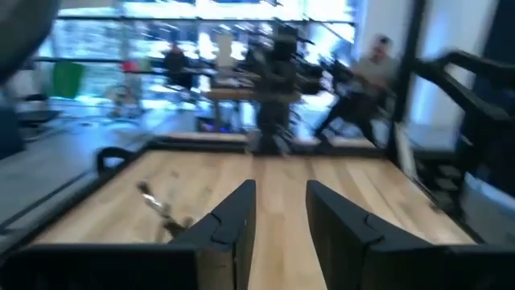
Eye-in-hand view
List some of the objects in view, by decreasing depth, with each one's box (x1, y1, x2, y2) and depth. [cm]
1. green cloth: [52, 61, 85, 99], 410.6 cm
2. black office chair: [163, 53, 196, 105], 390.7 cm
3. wooden desk: [34, 151, 472, 290], 40.2 cm

